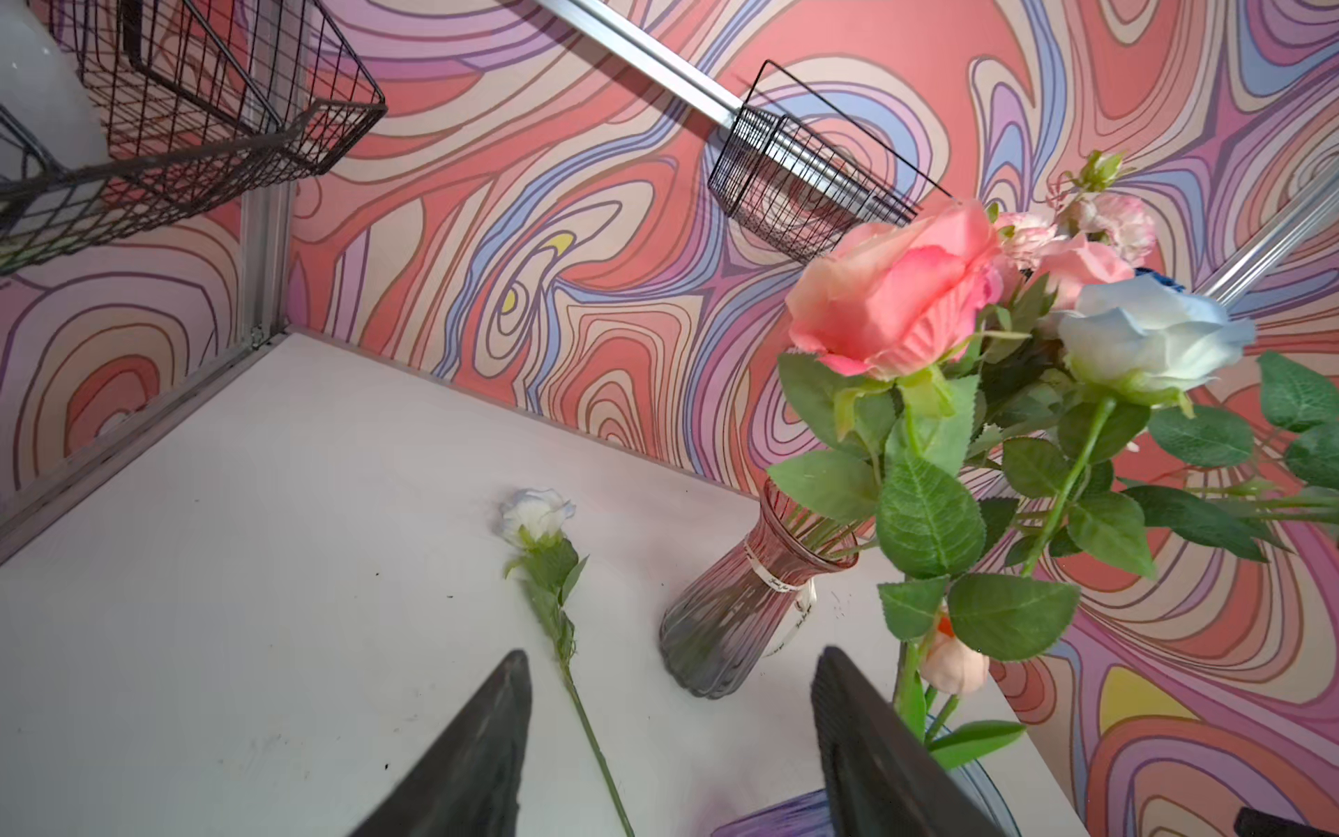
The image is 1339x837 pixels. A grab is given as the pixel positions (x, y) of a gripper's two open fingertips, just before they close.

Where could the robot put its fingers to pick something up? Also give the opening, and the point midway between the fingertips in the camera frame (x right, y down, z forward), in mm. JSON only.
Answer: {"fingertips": [[513, 595], [587, 571]], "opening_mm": 87, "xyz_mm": [-127, 167, 488]}

